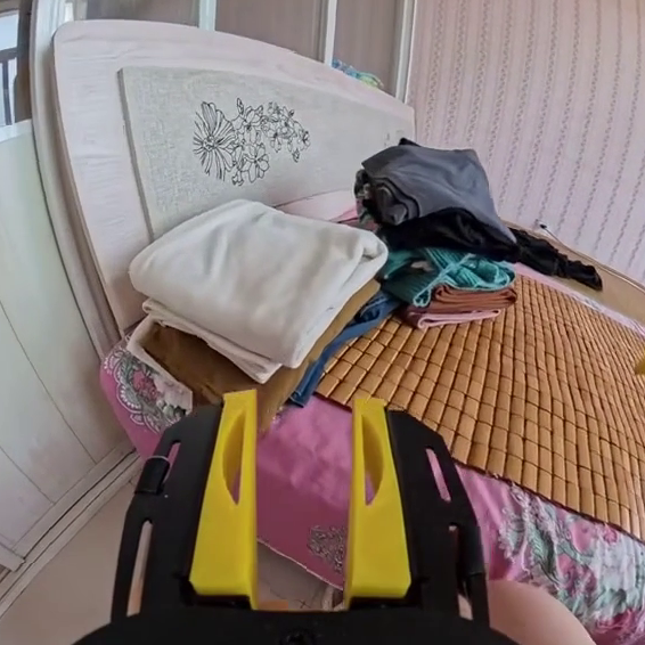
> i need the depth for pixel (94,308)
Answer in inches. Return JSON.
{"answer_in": 25.2}
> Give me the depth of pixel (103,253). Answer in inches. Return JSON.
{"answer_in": 20.1}
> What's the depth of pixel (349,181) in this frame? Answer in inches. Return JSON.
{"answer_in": 50.6}
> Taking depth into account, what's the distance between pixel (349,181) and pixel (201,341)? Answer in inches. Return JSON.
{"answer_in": 42.1}
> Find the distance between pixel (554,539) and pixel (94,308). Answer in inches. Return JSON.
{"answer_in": 37.6}
